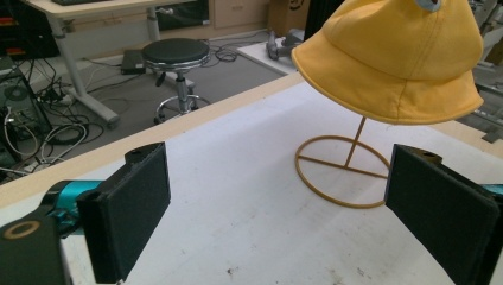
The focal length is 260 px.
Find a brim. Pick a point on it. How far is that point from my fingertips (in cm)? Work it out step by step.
Where the fingertips would meet: pixel (273, 159), depth ≈ 11.4 cm
Brim: pixel (399, 101), depth ≈ 23.7 cm
Ahead = object depth - fingertip depth = 23.7 - 11.4 = 12.3 cm
Right of the fingertips ≈ 12.7 cm
Down from the fingertips ≈ -4.5 cm
Total distance = sqrt(ahead^2 + right^2 + down^2) = sqrt(12.3^2 + 12.7^2 + (-4.5)^2) = 18.2 cm
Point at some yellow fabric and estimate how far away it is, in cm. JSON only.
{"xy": [390, 56], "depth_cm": 22.7}
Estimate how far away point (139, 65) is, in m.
2.039
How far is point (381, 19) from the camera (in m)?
0.223
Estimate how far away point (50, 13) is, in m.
1.014
